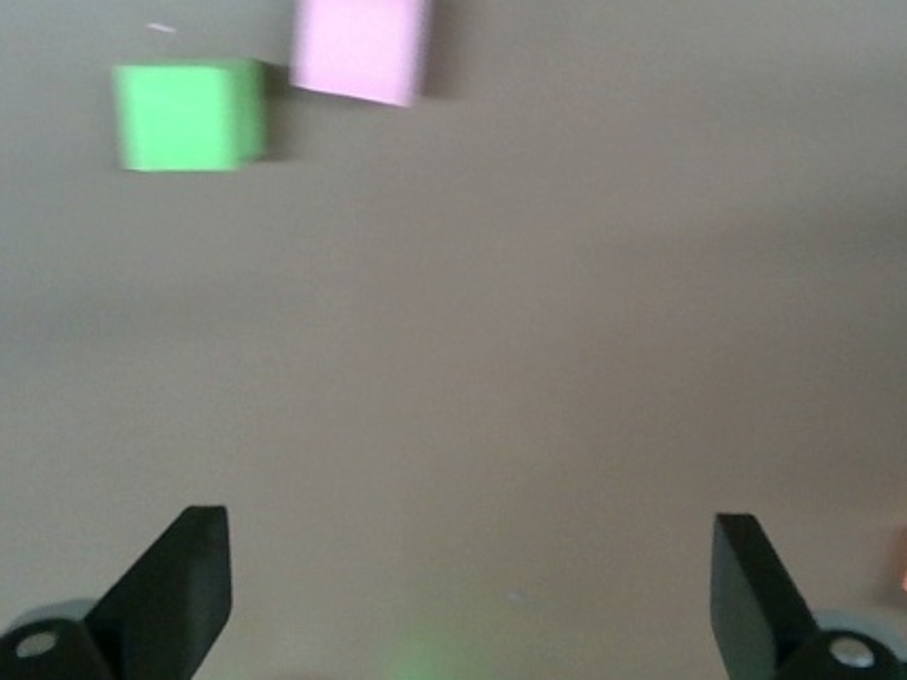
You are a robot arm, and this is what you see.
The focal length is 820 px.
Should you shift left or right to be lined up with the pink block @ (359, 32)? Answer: left
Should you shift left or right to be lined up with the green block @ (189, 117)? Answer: left
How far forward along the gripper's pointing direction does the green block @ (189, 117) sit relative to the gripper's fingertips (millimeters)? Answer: about 317mm
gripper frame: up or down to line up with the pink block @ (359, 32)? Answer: up
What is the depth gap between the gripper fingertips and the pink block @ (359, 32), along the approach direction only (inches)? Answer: about 12.1in
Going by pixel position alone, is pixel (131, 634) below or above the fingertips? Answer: below
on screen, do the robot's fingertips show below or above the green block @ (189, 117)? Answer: below
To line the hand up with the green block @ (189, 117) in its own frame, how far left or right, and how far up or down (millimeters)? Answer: left by 183mm, up by 108mm
